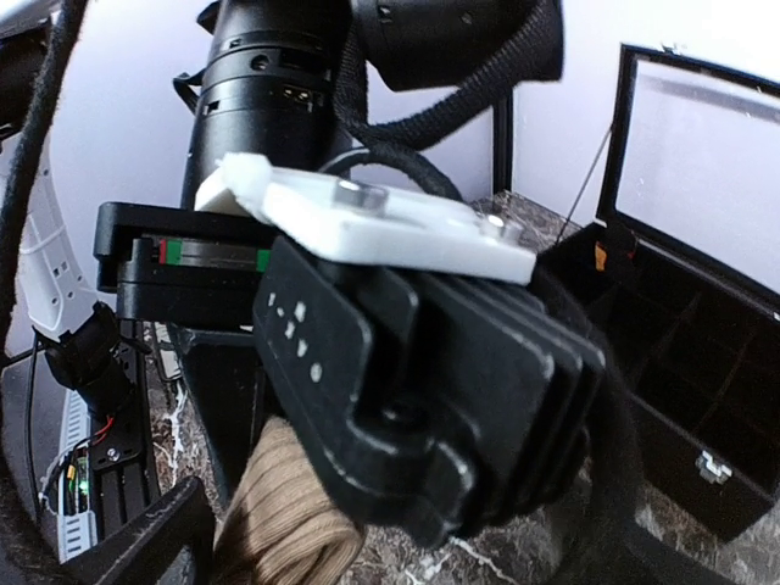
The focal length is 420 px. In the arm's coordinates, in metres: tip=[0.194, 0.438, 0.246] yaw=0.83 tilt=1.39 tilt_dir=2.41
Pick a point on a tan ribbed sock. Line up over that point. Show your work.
Tan ribbed sock: pixel (285, 535)
Going straight down, the gripper lands at: (380, 505)
Offset right in the picture ≈ -0.020 m
Offset up in the picture ≈ -0.010 m
Picture right, in the arm's axes = (cos(yaw), sin(yaw)) = (cos(0.83), sin(0.83)) = (0.675, 0.738)
Picture up, in the arm's axes = (-sin(yaw), cos(yaw)) = (-0.738, 0.675)
Move = offset right * picture right + offset up * picture up = -0.020 * (0.675, 0.738) + (-0.010) * (-0.738, 0.675) = (-0.006, -0.022) m
Goal = tip + move = (0.194, 0.438) + (-0.006, -0.022) = (0.188, 0.416) m
Length of the move = sqrt((-0.006)^2 + (-0.022)^2) = 0.023 m
Already lined up (within 0.02 m)? 0.023 >= 0.02, so no
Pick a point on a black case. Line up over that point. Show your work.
Black case: pixel (691, 326)
Going straight down, the gripper lands at: (380, 505)
Offset right in the picture ≈ 0.326 m
Offset up in the picture ≈ 0.230 m
Picture right, in the arm's axes = (cos(yaw), sin(yaw)) = (cos(0.83), sin(0.83)) = (0.675, 0.738)
Picture up, in the arm's axes = (-sin(yaw), cos(yaw)) = (-0.738, 0.675)
Move = offset right * picture right + offset up * picture up = 0.326 * (0.675, 0.738) + 0.230 * (-0.738, 0.675) = (0.050, 0.396) m
Goal = tip + move = (0.194, 0.438) + (0.050, 0.396) = (0.244, 0.834) m
Length of the move = sqrt(0.050^2 + 0.396^2) = 0.399 m
Already lined up (within 0.02 m)? 0.399 >= 0.02, so no
